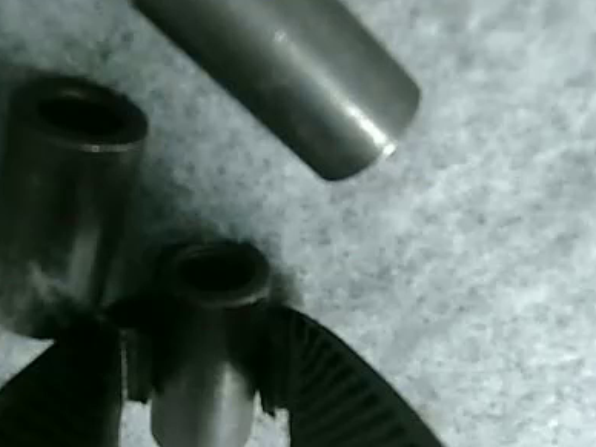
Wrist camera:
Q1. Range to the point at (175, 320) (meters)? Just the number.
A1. 0.099

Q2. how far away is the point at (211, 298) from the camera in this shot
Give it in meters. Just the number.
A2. 0.097

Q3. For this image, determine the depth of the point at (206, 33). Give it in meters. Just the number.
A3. 0.077

